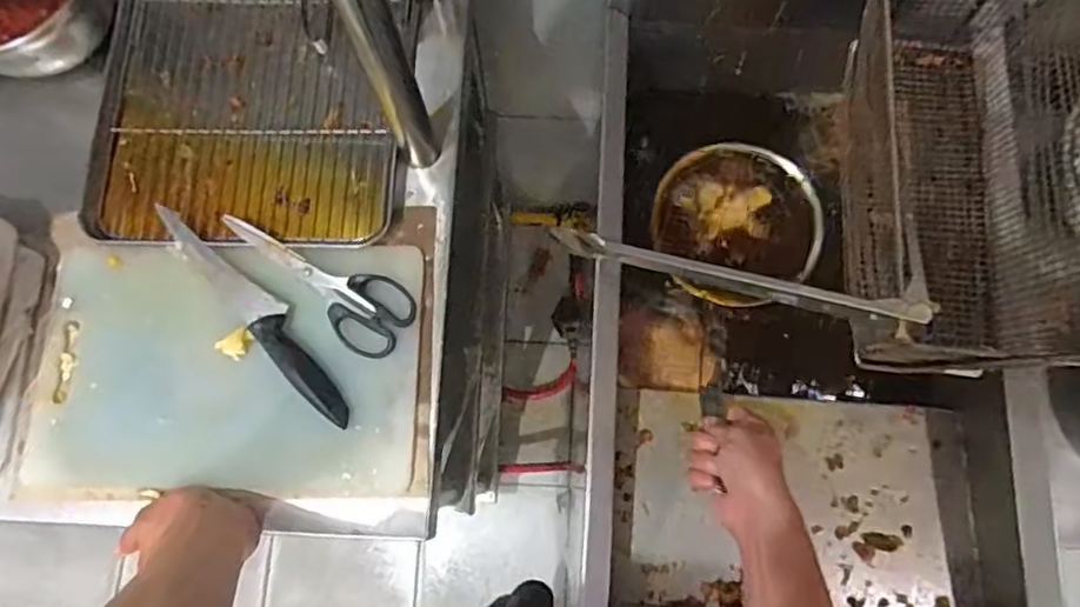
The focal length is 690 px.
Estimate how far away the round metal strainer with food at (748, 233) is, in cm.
79.5
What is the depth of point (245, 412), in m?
0.629
